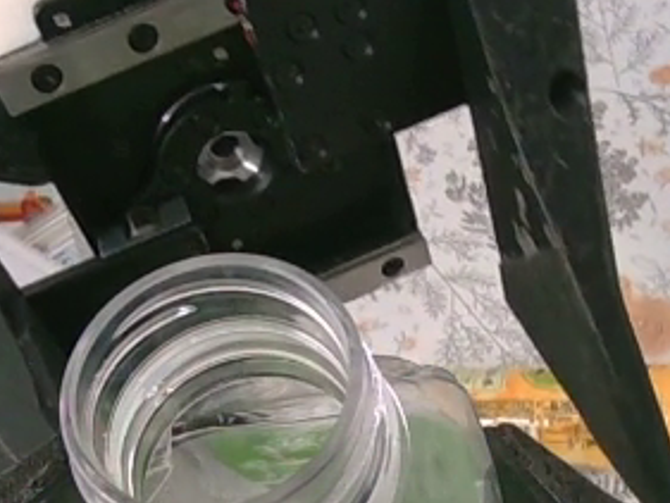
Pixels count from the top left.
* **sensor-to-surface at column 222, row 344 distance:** 13.2 cm
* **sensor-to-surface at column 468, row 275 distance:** 68.4 cm
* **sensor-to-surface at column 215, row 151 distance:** 20.4 cm
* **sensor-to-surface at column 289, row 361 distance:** 13.2 cm
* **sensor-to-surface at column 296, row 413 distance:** 13.4 cm
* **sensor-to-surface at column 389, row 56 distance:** 19.4 cm
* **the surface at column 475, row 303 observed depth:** 66.9 cm
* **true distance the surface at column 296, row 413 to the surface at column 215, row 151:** 8.6 cm
